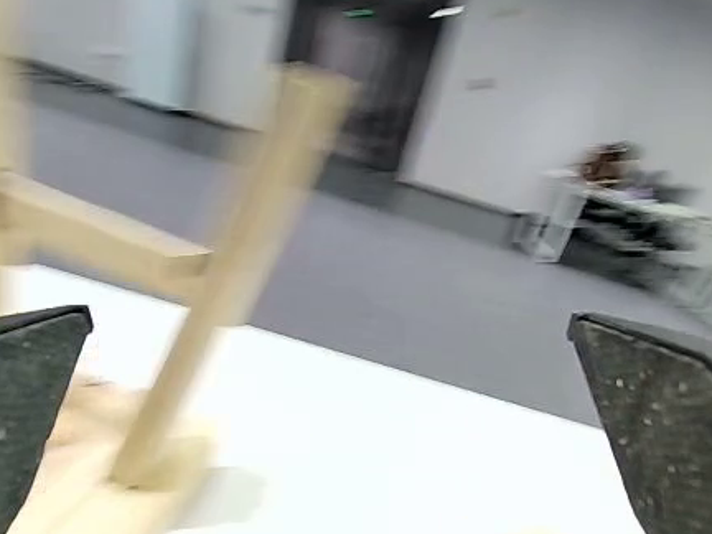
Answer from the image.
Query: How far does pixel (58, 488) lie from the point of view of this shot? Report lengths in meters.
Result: I'd say 0.290 meters.
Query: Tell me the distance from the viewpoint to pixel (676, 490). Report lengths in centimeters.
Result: 7.7 centimeters, roughly.
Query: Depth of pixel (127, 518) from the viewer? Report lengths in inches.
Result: Close to 11.3 inches.
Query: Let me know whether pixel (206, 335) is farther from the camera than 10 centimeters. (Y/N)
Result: Y
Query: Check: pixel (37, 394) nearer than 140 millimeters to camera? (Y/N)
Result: Y
